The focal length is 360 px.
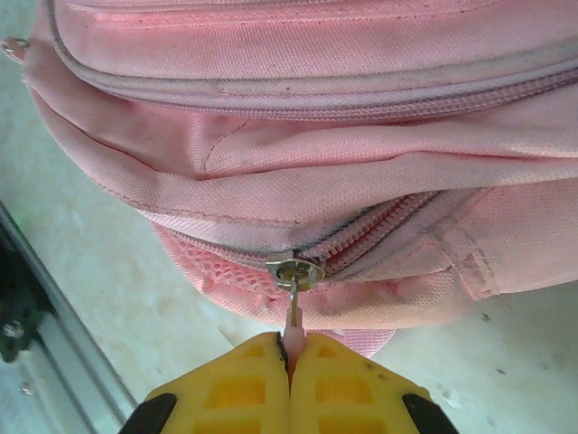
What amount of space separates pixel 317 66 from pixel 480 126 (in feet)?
0.148

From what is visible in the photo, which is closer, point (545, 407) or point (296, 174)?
point (296, 174)

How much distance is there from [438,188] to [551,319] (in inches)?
3.83

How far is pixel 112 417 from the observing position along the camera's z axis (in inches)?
9.77

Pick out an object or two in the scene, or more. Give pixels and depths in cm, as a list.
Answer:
- slider (294, 272): 9.7 cm

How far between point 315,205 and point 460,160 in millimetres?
38

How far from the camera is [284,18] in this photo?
9.7 centimetres

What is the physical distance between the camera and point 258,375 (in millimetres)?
71

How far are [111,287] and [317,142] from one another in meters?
0.229

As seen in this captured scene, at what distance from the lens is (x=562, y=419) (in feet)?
0.441

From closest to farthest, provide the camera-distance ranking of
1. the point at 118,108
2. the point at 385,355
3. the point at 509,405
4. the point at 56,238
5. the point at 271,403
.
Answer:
the point at 271,403 → the point at 118,108 → the point at 509,405 → the point at 385,355 → the point at 56,238

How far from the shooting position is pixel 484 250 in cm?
9.2

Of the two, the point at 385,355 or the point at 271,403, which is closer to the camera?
the point at 271,403

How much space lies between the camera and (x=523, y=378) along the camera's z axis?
141 millimetres

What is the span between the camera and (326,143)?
3.85 inches

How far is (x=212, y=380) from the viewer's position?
70 millimetres

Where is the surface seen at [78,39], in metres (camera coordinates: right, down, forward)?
(-0.070, -0.060, 0.117)

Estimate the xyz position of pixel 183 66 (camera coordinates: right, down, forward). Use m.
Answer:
(-0.032, -0.046, 0.106)
